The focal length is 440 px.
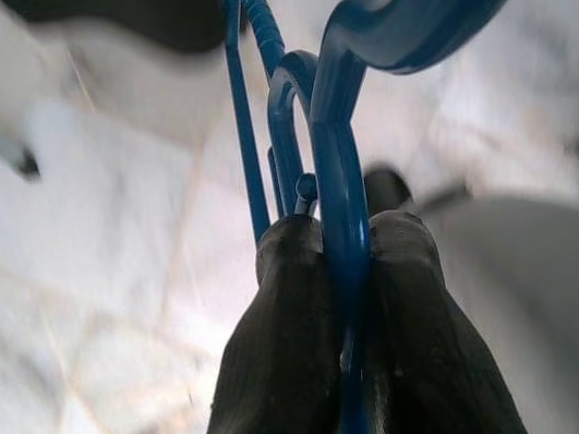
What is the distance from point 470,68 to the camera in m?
0.54

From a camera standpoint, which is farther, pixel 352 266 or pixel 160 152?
pixel 160 152

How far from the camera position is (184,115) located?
0.59 m

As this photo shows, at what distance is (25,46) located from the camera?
0.61 meters

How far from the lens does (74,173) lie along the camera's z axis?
63.1 cm

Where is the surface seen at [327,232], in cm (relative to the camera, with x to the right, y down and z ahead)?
(0.7, 0.3, 7.7)

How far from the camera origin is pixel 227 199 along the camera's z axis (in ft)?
1.98

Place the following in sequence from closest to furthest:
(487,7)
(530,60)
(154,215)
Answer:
(487,7) → (530,60) → (154,215)

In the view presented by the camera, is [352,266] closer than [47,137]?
Yes

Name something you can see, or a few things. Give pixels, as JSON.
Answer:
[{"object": "blue hanger", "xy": [336, 175]}]

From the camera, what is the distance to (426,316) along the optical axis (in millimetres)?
61

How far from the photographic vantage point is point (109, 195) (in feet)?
2.06

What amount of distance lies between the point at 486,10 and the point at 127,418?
0.75 metres

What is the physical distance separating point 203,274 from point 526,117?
481mm

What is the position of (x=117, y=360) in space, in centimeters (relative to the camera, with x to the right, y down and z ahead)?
(-25.9, 21.7, 66.1)

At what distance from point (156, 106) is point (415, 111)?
34.8 centimetres

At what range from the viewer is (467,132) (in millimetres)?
549

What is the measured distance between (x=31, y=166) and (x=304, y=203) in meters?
0.64
